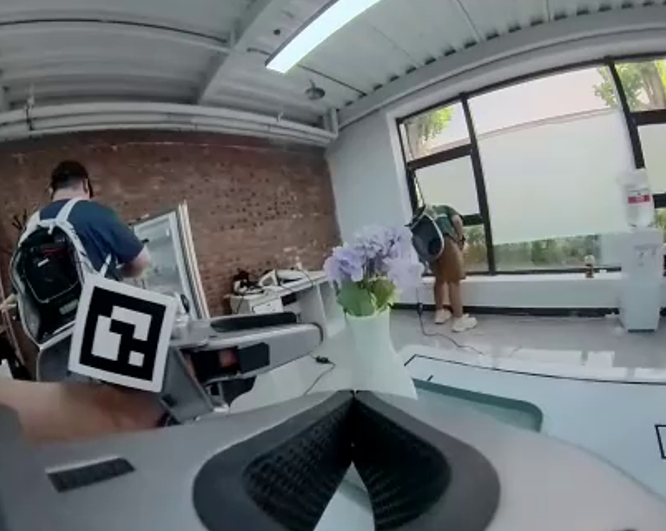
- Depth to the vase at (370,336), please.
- 0.31m
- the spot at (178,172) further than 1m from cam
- yes
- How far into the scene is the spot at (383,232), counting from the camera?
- 0.29m
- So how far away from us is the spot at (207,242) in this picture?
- 2.52m
